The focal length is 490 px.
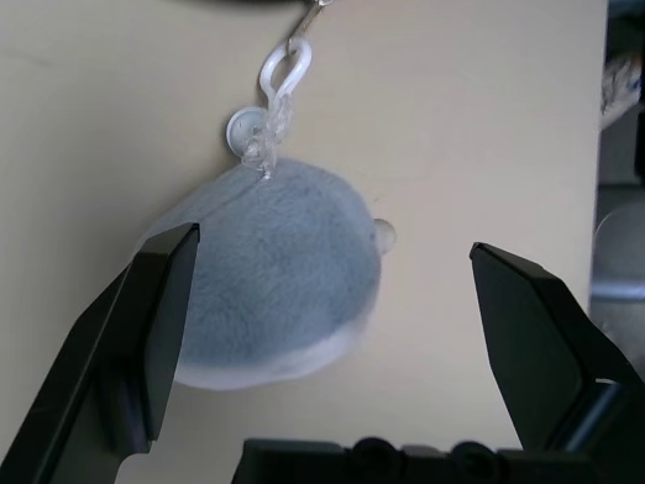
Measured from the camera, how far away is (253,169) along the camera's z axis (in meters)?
0.200

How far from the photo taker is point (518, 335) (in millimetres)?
105

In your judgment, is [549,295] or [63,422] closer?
[63,422]

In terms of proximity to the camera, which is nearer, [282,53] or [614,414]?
[614,414]

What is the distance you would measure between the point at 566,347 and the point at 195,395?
180 millimetres

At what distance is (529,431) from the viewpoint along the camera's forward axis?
0.098 m

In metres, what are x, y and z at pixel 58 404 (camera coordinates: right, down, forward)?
(-0.038, 0.023, 0.068)

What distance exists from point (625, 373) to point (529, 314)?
0.071ft

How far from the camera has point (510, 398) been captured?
0.350 feet

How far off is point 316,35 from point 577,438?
18.8cm

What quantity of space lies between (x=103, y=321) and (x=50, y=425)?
0.022 m

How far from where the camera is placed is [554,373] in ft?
0.296

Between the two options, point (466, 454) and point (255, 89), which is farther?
point (255, 89)

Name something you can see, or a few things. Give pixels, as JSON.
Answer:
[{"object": "grey plush charm", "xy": [271, 267]}]

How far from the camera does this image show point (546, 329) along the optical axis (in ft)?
0.307

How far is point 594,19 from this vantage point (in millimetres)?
228

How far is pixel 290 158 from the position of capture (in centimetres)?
21.6

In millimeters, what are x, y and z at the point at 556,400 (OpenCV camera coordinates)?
(41, 28, 89)
